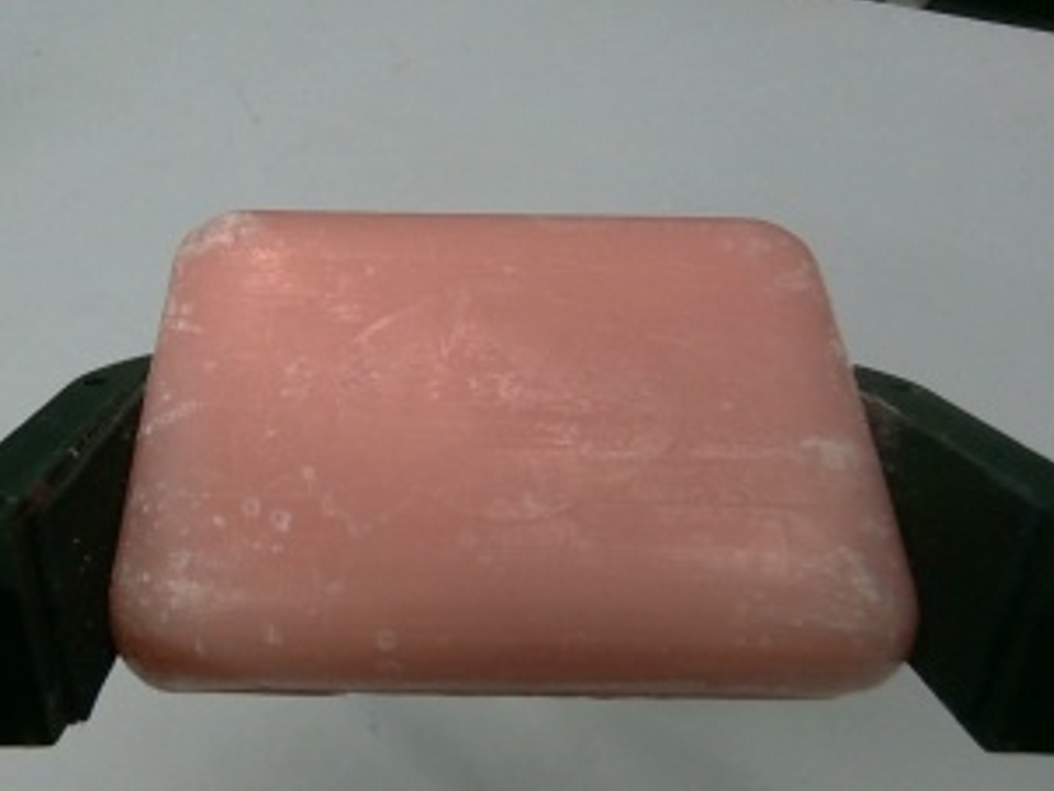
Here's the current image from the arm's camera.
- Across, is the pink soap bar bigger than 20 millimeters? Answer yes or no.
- Yes.
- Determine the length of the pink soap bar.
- 71 millimeters.
